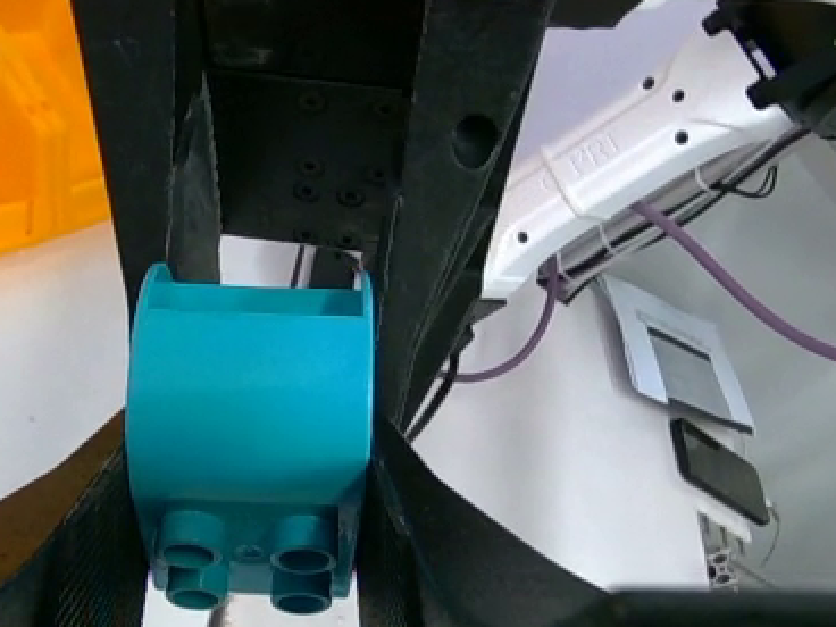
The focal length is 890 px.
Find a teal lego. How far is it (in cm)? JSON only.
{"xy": [251, 391], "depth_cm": 11.4}
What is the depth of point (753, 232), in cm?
102.6
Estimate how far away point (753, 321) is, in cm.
110.8
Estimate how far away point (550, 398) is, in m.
0.83
